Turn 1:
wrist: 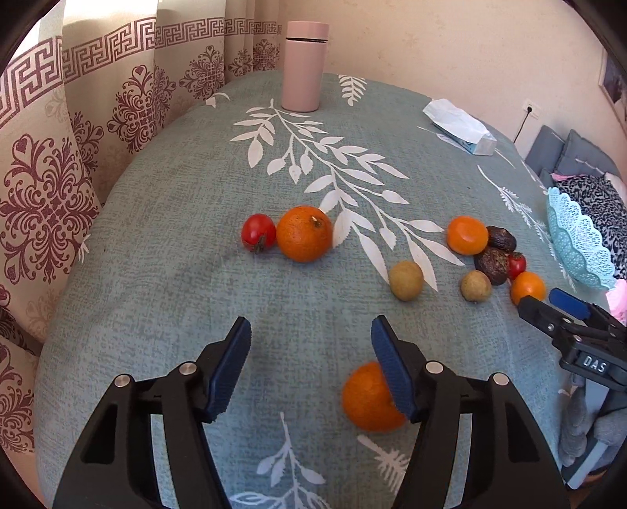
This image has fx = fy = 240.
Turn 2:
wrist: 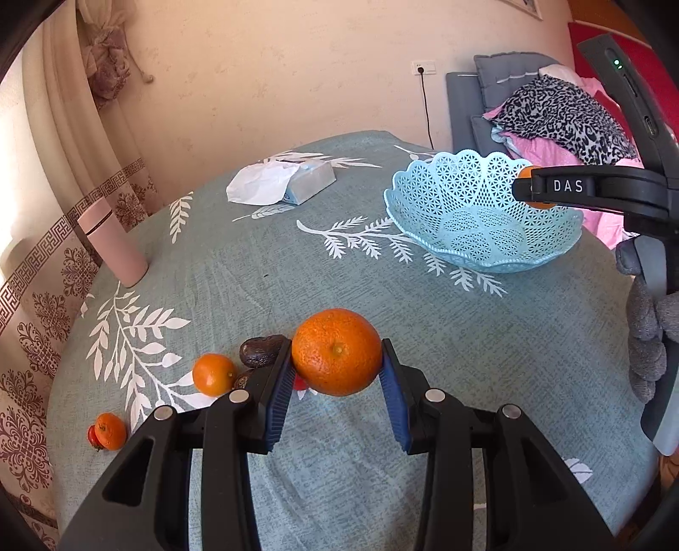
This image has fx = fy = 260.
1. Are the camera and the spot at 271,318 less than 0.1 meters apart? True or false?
false
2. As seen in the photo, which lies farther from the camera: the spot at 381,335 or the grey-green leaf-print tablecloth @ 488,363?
spot at 381,335
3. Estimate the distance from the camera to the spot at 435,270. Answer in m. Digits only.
0.243
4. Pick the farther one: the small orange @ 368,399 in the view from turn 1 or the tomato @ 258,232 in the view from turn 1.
tomato
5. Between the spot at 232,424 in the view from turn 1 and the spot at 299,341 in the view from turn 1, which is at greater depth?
spot at 299,341 in the view from turn 1
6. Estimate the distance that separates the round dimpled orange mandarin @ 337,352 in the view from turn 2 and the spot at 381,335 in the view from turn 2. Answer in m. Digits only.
0.116
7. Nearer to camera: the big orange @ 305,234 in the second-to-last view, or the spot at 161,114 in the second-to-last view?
big orange @ 305,234 in the second-to-last view
